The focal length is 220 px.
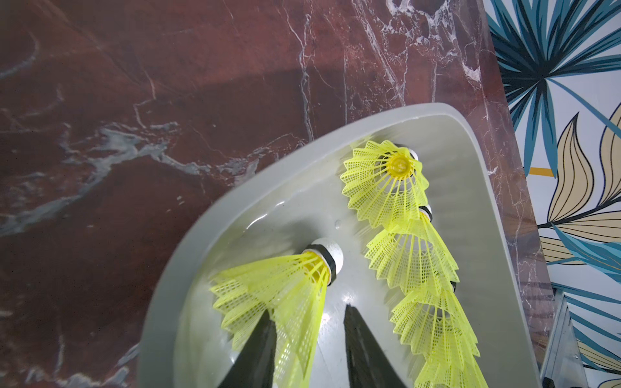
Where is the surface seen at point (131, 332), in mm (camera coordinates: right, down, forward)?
(-88, 64, 107)

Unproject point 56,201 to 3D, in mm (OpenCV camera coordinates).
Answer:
(-114, 3, 97)

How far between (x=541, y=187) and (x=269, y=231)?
2.067 feet

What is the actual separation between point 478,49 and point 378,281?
41.6 centimetres

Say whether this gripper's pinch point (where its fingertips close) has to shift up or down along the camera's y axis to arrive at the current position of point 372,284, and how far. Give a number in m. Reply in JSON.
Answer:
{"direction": "down", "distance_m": 0.023}

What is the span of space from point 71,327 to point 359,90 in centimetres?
23.9

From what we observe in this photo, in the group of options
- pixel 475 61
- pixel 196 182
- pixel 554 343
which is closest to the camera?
pixel 196 182

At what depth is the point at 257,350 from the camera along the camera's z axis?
0.229 ft

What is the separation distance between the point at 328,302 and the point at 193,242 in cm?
12.5

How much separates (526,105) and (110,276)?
26.51 inches

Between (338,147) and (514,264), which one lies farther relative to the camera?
(514,264)

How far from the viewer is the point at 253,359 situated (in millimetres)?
66

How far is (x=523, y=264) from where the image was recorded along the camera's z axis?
401mm

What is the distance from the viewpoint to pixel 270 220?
5.62 inches

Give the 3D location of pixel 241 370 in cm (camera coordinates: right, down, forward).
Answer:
(-2.0, 4.8, 6.3)

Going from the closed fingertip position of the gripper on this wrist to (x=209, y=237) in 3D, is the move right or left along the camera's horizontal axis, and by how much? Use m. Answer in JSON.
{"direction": "left", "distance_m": 0.033}

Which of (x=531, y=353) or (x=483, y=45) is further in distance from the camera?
(x=483, y=45)

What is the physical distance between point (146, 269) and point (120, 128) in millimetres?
69

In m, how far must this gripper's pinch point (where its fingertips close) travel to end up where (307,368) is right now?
0.040

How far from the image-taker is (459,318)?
17.2cm

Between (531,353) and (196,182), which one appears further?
(531,353)

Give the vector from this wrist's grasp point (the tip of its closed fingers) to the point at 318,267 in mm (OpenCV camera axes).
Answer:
(5, -8, 37)

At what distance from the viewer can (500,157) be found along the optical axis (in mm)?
383

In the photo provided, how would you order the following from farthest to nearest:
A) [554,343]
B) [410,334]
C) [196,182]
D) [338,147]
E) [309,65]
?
[554,343]
[410,334]
[309,65]
[196,182]
[338,147]

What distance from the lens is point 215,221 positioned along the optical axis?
0.073 m

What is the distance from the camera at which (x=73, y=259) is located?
99 mm

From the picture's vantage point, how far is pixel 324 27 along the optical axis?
18.9 centimetres
